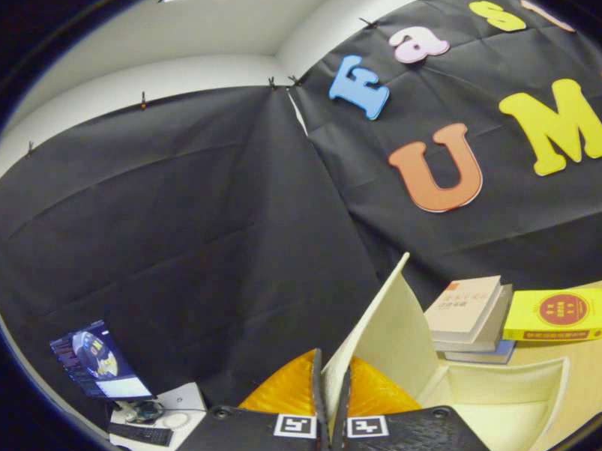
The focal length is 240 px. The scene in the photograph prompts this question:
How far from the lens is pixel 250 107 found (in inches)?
41.04

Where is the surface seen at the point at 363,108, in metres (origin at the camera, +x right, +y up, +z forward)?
(0.244, 0.589, 0.904)

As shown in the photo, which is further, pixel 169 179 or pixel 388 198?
pixel 388 198

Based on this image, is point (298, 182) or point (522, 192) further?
point (298, 182)

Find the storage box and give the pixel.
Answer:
(513, 404)

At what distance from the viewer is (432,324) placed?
483mm

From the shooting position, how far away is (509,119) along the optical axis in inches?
18.40

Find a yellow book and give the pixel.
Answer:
(557,315)

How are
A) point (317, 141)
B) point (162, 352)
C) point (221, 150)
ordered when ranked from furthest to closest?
point (317, 141) → point (221, 150) → point (162, 352)

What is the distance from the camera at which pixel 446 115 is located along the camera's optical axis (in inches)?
25.56

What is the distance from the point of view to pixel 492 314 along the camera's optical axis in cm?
40.5

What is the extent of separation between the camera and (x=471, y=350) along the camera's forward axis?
36.9cm

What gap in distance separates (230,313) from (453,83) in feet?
4.147

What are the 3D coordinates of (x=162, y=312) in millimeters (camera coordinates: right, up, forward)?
(-535, -348, 735)

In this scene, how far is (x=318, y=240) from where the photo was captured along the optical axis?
999 millimetres

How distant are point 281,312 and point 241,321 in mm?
164

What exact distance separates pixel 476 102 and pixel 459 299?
0.738 metres

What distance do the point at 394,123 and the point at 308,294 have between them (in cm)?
86.3

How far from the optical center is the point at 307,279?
0.945 m
